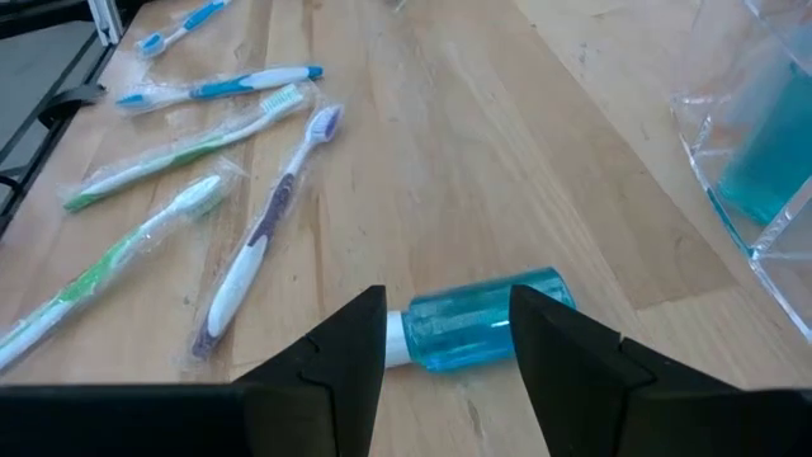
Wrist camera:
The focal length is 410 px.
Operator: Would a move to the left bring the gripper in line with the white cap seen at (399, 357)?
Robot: Yep
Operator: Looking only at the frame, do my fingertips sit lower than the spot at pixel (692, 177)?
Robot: Yep
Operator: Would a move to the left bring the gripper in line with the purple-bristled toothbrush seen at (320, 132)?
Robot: Yep
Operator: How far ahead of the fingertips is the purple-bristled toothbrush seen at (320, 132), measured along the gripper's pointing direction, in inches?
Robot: 7.5 inches
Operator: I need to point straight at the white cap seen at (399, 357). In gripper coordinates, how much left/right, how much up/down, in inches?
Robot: Left 0.6 inches, down 2.1 inches
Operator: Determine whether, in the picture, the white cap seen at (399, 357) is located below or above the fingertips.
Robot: Below
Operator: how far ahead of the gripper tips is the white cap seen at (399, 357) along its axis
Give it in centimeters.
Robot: 4.5 centimeters
